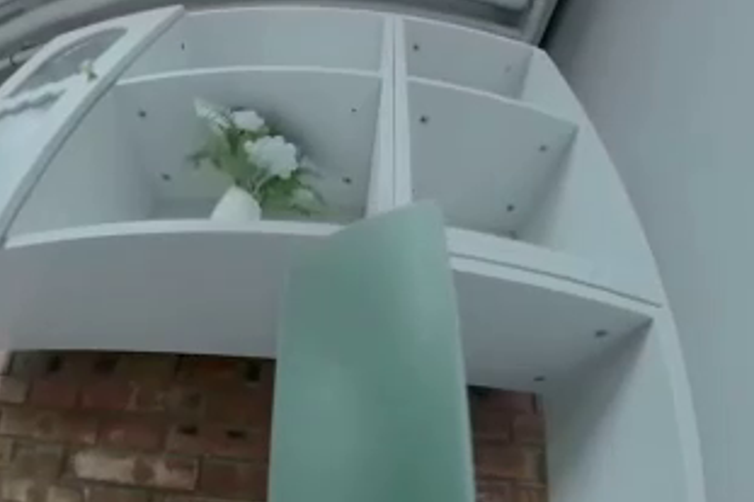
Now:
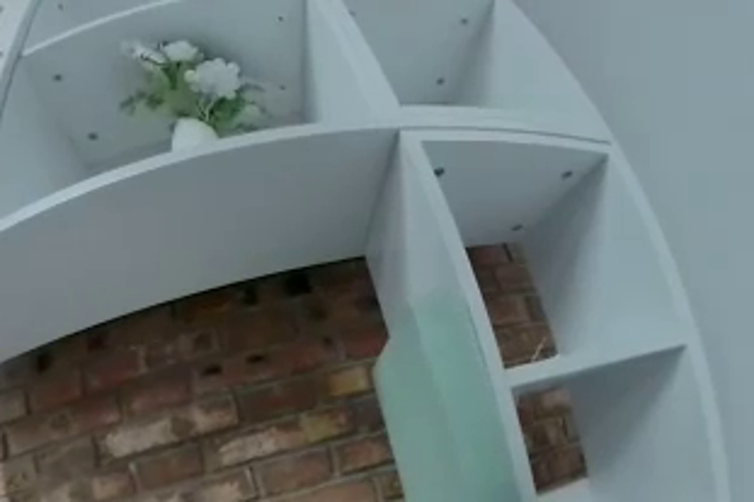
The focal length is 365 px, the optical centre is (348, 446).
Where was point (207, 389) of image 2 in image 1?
[177, 446]
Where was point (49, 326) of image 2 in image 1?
[59, 336]
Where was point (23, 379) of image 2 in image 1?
[33, 371]
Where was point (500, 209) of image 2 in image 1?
[523, 356]
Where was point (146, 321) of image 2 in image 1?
[152, 362]
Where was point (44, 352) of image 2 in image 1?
[59, 356]
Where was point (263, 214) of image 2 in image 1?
[257, 300]
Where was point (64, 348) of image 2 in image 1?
[75, 359]
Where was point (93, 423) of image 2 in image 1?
[71, 436]
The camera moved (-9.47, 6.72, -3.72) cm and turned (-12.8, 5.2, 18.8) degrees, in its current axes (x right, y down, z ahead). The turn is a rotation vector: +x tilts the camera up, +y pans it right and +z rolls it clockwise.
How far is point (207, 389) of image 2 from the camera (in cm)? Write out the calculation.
Same point in image 1: (177, 446)
Lens distortion: too large to triangulate
Estimated depth ≈ 54.4 cm
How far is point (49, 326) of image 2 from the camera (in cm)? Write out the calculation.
Same point in image 1: (59, 336)
Lens distortion: too large to triangulate
Estimated depth ≈ 41.5 cm
